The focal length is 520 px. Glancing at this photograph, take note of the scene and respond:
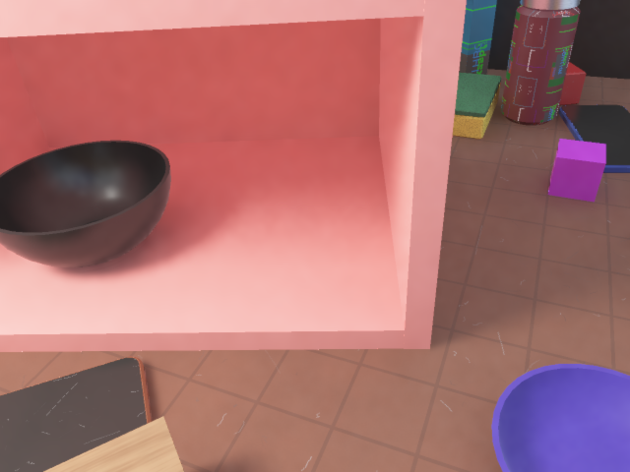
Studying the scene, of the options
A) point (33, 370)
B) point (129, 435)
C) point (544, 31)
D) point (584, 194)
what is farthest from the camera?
point (544, 31)

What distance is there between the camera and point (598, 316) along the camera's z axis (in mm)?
345

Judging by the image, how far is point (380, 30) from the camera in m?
0.482

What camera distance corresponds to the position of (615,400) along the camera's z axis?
27.7cm

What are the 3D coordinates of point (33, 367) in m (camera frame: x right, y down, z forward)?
(-0.181, 0.085, 0.337)

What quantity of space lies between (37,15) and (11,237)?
16.9 centimetres

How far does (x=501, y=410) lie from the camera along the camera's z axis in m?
0.263

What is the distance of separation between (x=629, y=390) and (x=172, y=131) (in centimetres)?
46.0

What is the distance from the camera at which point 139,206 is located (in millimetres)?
355

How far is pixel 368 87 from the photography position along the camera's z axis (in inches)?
20.20

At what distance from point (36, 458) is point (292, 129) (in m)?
0.373

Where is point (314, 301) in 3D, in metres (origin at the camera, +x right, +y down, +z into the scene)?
(0.000, 0.044, 0.348)

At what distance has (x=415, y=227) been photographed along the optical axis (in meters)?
0.276

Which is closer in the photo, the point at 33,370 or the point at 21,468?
the point at 21,468

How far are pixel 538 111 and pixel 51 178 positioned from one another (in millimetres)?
485

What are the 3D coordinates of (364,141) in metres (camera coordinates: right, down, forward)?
(0.051, -0.097, 0.536)

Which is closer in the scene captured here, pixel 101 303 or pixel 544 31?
pixel 101 303

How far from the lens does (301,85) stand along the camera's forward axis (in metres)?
0.515

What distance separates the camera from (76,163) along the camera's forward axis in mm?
441

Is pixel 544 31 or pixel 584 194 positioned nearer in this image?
pixel 584 194

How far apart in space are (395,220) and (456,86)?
151 millimetres

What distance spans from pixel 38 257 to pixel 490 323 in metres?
0.303

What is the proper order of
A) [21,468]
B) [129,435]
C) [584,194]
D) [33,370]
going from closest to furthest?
1. [129,435]
2. [21,468]
3. [33,370]
4. [584,194]
